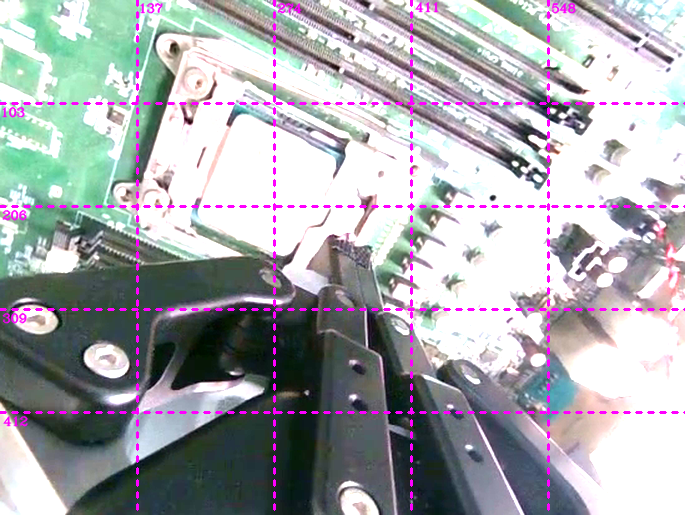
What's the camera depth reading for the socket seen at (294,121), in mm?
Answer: 171
